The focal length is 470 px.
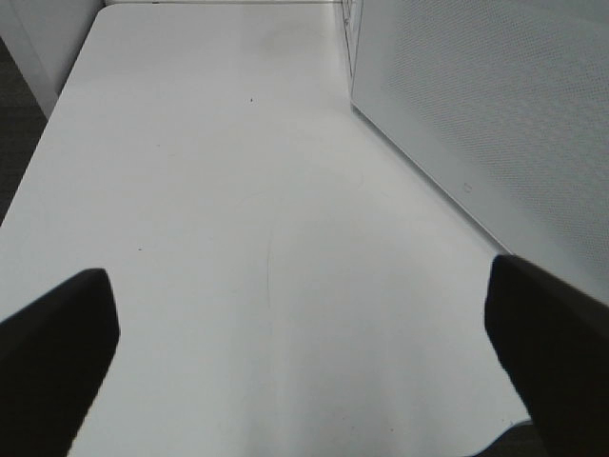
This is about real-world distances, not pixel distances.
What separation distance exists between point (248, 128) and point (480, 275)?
0.293m

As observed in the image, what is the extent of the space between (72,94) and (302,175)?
308mm

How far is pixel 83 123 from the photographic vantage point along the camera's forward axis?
54.4cm

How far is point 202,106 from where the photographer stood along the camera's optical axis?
1.849 feet

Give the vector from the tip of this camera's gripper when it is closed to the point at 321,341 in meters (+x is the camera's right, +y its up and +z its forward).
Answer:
(0.015, -0.077, 0.261)

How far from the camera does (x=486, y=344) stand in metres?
0.381

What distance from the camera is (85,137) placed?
1.737ft

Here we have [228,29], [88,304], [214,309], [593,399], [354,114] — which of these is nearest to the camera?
[593,399]

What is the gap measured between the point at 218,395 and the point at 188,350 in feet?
0.145

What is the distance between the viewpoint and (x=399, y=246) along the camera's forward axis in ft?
1.441

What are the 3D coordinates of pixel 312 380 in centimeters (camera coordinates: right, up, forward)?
(0.8, -13.2, 36.2)

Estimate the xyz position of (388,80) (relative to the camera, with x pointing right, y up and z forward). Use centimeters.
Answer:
(8.5, 12.6, 46.7)

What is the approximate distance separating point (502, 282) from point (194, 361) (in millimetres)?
307

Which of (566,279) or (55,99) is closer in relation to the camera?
(566,279)

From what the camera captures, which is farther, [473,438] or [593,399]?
[473,438]

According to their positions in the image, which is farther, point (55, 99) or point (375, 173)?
point (55, 99)

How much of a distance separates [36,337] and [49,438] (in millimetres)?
21

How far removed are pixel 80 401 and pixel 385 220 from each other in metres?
0.378

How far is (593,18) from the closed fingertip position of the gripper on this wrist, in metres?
0.256

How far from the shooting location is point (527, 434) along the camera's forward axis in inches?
13.24

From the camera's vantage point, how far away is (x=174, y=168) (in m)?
0.501

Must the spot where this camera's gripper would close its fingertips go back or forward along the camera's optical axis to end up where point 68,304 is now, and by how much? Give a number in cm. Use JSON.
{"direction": "back", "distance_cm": 2.2}

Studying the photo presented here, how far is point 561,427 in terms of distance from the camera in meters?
0.094

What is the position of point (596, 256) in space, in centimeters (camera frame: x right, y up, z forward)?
(19.8, -3.3, 32.0)

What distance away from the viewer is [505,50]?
0.327m

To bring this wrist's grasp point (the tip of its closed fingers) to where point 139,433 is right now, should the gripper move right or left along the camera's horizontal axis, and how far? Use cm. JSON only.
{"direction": "left", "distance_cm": 11.7}

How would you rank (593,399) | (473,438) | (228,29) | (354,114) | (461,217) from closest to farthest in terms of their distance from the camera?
1. (593,399)
2. (473,438)
3. (461,217)
4. (354,114)
5. (228,29)
